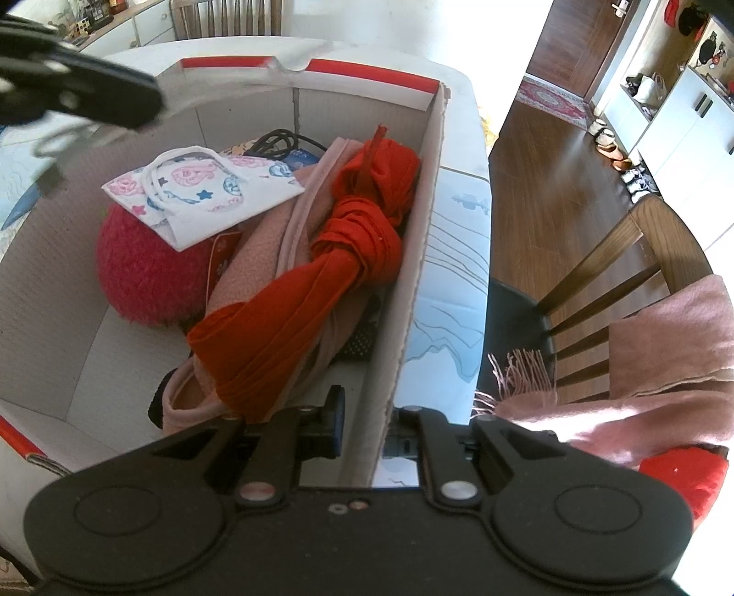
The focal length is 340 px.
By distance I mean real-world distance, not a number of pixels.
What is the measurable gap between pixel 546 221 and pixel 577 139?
42.44 inches

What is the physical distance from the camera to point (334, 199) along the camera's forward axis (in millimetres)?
188

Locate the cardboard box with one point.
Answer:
(415,294)

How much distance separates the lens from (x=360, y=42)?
0.937m

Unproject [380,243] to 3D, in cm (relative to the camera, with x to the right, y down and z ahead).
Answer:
(0.9, -3.4, 16.4)

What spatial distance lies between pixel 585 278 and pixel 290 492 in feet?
2.068

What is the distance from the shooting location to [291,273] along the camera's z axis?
14.1 centimetres

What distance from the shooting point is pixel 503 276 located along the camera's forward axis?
1173 millimetres

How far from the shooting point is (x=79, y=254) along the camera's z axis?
17.0cm

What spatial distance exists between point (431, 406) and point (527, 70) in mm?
3028

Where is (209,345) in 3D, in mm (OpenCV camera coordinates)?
(-57, 12, 119)

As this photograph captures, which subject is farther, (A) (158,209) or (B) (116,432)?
(B) (116,432)

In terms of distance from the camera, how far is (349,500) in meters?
0.053

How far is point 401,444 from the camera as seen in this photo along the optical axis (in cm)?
9.2

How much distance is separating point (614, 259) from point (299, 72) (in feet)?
1.764

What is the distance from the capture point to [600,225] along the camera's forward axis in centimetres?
139.3

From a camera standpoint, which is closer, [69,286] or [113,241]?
[113,241]

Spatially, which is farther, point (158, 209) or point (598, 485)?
point (158, 209)
